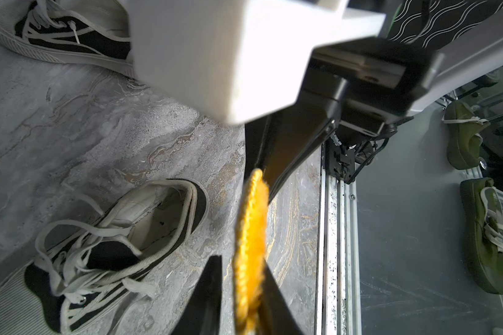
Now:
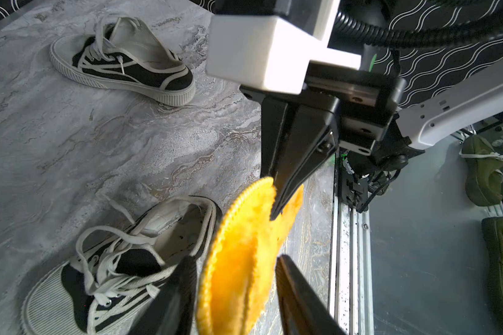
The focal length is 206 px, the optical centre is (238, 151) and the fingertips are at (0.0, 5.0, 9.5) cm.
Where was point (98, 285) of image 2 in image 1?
[66, 284]
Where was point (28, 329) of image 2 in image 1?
out of view
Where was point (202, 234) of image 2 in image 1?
[183, 218]
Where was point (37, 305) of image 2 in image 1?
out of view
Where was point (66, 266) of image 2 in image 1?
[30, 265]
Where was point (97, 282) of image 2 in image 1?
[65, 281]
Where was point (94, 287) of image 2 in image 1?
[62, 286]
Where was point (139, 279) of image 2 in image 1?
[113, 274]
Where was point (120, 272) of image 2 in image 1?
[92, 268]
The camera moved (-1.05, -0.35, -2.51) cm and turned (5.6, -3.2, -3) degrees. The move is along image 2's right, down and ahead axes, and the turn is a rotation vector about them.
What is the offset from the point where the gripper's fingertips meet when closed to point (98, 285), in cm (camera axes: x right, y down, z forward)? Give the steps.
In image 1: (66, 284)
Lens distortion: small
Without the rotation = (66, 284) rotated by (-5.6, 3.2, 3) degrees = (67, 298)
Parallax in x = 67 - 98 = -31 px
Pixels from centre = 67 - 238 = -171 px
Depth = (focal length · move right - pixels from centre · move ahead) / parallax = (206 · (-1.05) - (-171) · (-2.51)) / (-31) = (-216.3 - 429.21) / (-31) = -645.51 / (-31) = 20.8 cm
Right of the camera ≈ -14.1 cm
Down from the camera ≈ 12.7 cm
Offset = (right, down, depth) - fingertips = (-14.1, 12.7, 20.8) - (0.0, 5.0, 9.5) = (-14.1, 7.7, 11.3) cm
Between the fingers? no
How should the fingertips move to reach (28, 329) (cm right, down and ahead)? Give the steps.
In image 1: out of view, so can't triangulate
Estimated depth ≈ 20.6 cm
Right of the camera ≈ -21.0 cm
Down from the camera ≈ 16.8 cm
Offset = (right, down, depth) - fingertips = (-21.0, 16.8, 20.6) - (0.0, 5.0, 9.5) = (-21.0, 11.8, 11.1) cm
Between the fingers? no
